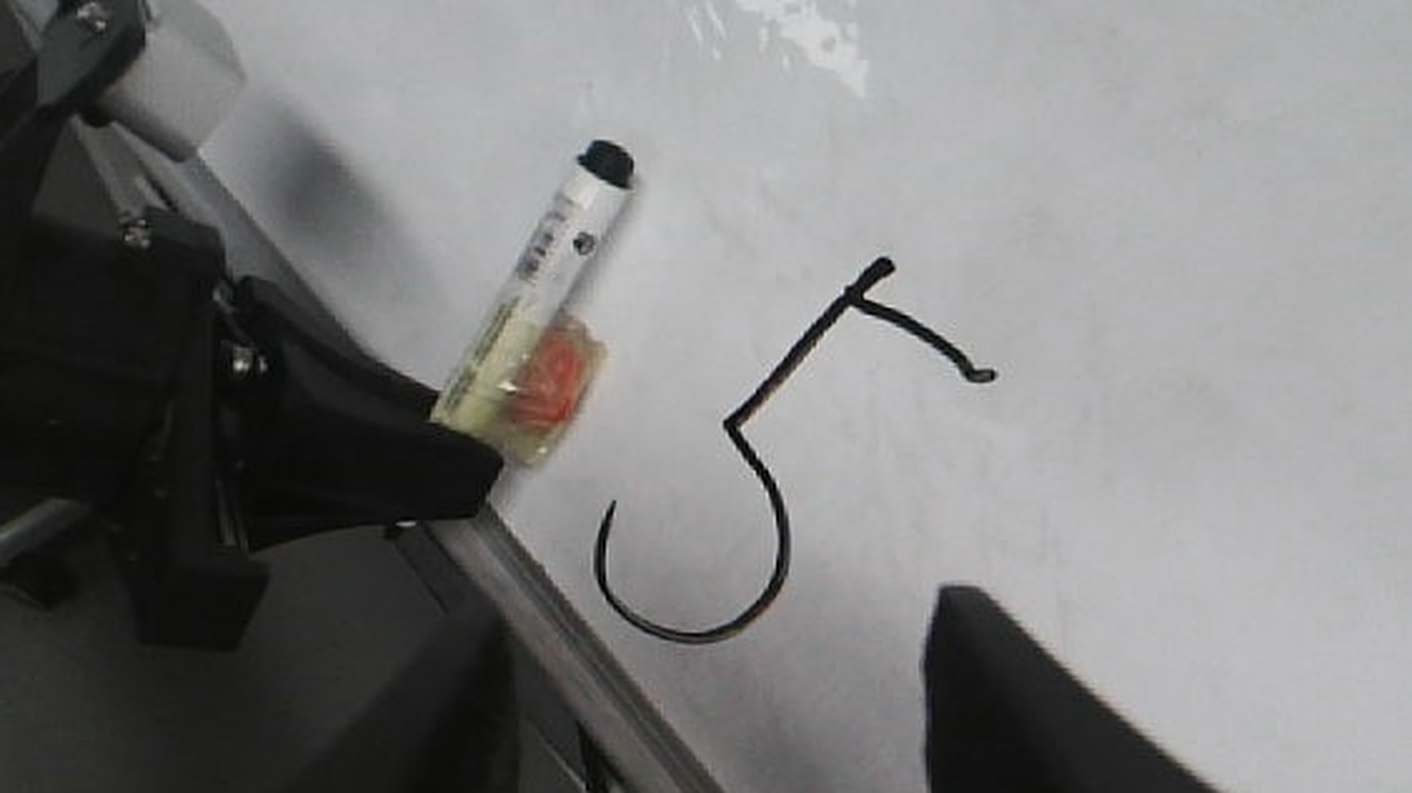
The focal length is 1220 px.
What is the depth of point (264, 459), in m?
0.28
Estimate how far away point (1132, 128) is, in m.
0.26
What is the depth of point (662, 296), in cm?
32.7
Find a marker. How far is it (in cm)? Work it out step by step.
Position in the image: (511, 393)
Opposite edges: (486, 441), (629, 188)
Span in pixels = sqrt((629 - 486)^2 + (441 - 188)^2) = 291 px
True span ≈ 7.8 cm
Depth = focal length * true span / span in pixels = 1220 * 7.8 / 291 = 32.7 cm
